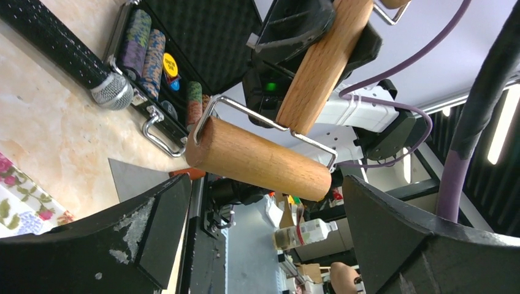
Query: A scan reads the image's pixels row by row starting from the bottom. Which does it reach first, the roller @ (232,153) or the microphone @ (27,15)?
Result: the roller
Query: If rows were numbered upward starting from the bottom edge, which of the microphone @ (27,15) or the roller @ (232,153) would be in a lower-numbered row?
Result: the roller
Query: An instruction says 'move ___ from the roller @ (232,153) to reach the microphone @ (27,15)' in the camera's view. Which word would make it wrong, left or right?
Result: right
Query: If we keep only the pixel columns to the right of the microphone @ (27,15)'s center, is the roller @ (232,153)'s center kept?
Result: yes
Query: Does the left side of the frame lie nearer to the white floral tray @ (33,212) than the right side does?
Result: yes
